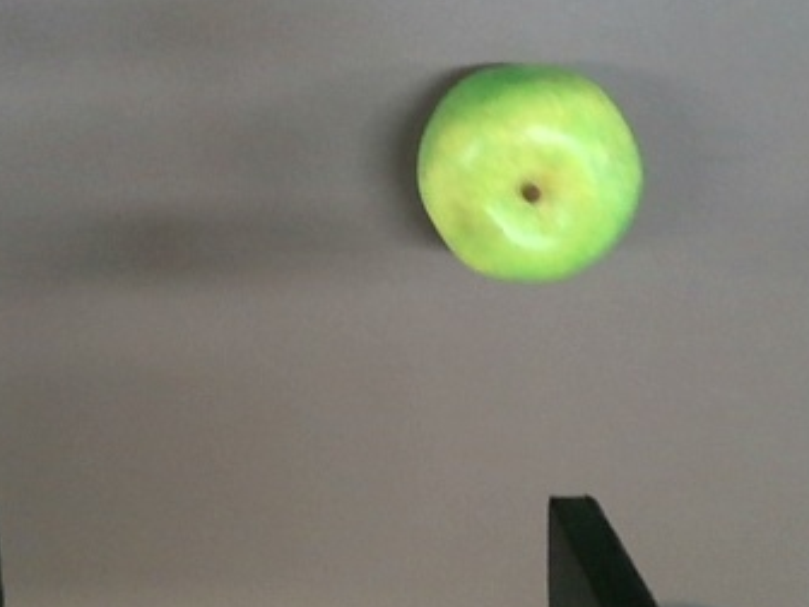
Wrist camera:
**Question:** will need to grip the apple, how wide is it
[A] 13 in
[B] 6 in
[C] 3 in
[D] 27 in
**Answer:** C

